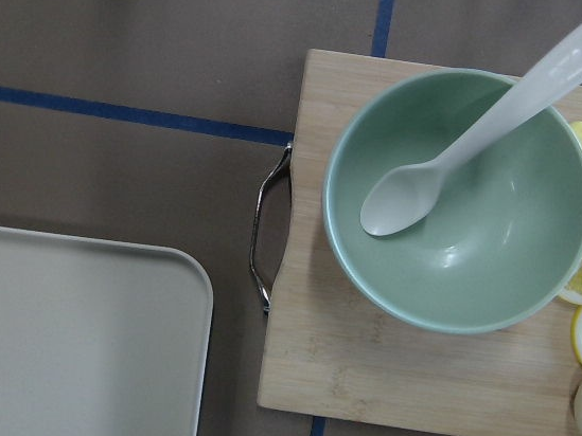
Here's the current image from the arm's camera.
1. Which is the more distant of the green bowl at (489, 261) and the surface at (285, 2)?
The surface at (285, 2)
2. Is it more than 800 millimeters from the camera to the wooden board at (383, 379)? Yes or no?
No
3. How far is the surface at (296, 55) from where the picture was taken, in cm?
33.4 centimeters
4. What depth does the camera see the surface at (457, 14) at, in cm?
33.2 centimeters
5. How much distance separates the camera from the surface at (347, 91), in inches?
12.6 inches
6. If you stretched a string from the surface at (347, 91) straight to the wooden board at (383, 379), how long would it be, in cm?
19.0 centimeters
